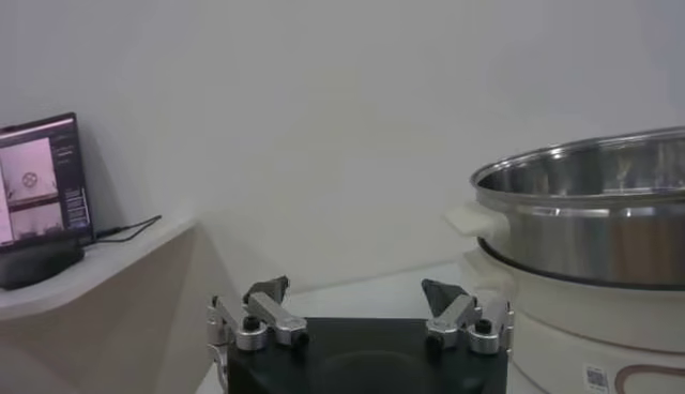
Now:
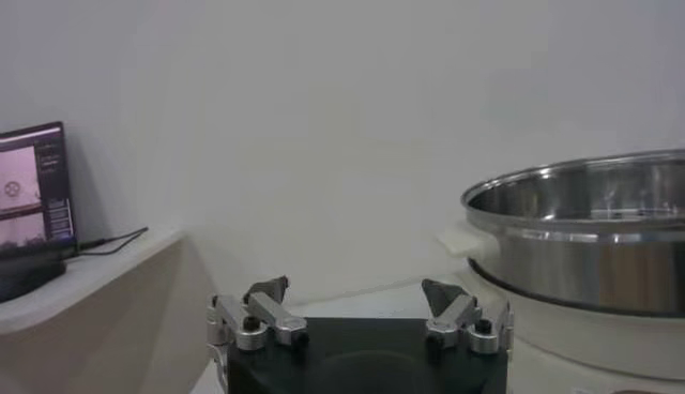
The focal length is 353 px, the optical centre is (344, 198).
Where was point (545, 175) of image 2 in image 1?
[556, 155]
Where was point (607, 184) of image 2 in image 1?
[620, 163]
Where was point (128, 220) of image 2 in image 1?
[142, 208]
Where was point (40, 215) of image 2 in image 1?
[57, 205]
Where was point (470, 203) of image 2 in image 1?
[480, 184]
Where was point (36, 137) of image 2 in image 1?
[51, 128]
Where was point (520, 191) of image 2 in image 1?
[531, 171]
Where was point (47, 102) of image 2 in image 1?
[59, 93]
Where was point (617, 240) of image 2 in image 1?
[629, 214]
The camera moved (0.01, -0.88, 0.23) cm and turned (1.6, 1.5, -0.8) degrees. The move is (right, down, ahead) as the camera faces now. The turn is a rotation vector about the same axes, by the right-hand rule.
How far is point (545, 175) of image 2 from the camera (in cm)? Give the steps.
Match in image 1: (556, 155)
Lens distortion: small
With the camera's turn undone = (556, 155) rotated by (-1.6, -1.5, 0.8) degrees = (544, 168)
Disparity in y = 168 − 175 = -7 px, too small to triangulate
Estimated depth ≈ 46.9 cm
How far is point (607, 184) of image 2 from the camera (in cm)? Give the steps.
Match in image 1: (620, 163)
Lens distortion: small
With the camera's turn undone = (620, 163) rotated by (-1.6, -1.5, 0.8) degrees = (605, 177)
Disparity in y = 177 − 184 = -7 px, too small to triangulate
Estimated depth ≈ 45.5 cm
